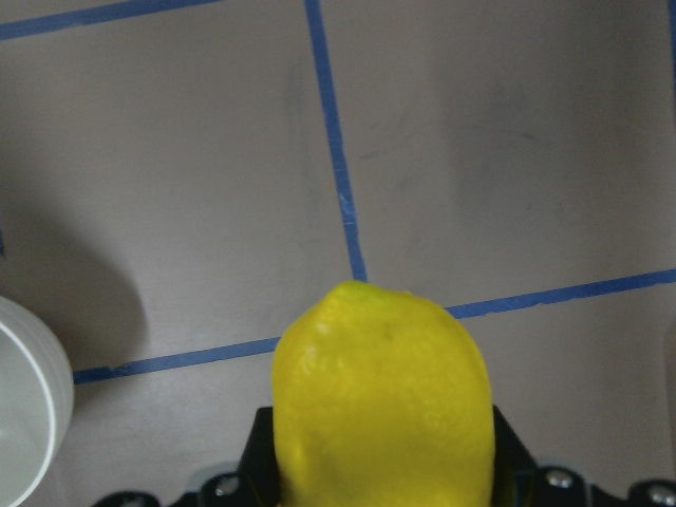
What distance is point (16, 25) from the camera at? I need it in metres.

0.316 m

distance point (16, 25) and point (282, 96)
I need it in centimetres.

17.8 cm

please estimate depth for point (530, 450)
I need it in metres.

0.370 m

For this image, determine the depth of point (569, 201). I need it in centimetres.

34.1 cm

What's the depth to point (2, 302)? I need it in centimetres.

29.9 cm

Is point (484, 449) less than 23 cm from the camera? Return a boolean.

true

